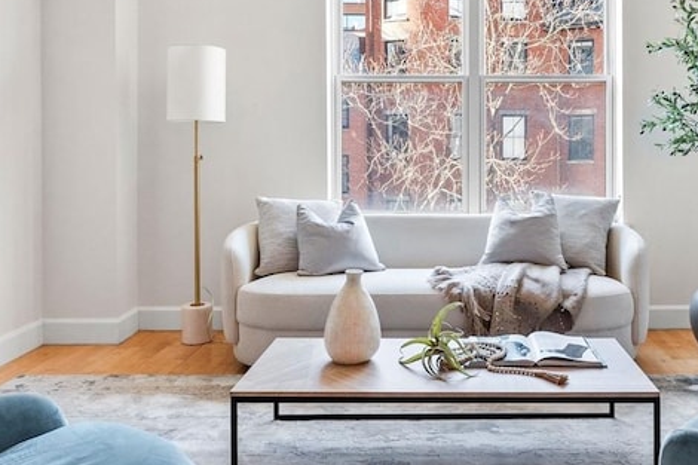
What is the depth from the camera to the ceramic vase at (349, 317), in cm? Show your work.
Edges: (352, 269), (352, 365)
Real size across the line of sight ≈ 34.9 cm
Size in pixels = 365 − 269 = 96 px
Focal length ≈ 700 px
Distance = focal length × real size / size in pixels = 700 × 34.9 / 96 = 254.5 cm
